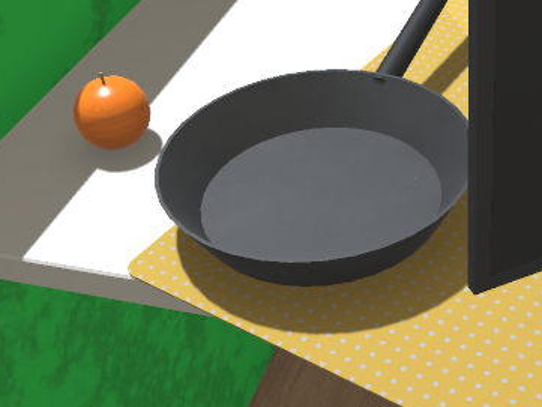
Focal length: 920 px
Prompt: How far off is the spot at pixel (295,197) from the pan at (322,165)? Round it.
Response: 4cm

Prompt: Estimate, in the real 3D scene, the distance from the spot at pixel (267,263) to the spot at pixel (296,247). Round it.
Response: 7cm

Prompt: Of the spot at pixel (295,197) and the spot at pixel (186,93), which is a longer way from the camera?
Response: the spot at pixel (186,93)

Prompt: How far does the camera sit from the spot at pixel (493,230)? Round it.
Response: 47cm

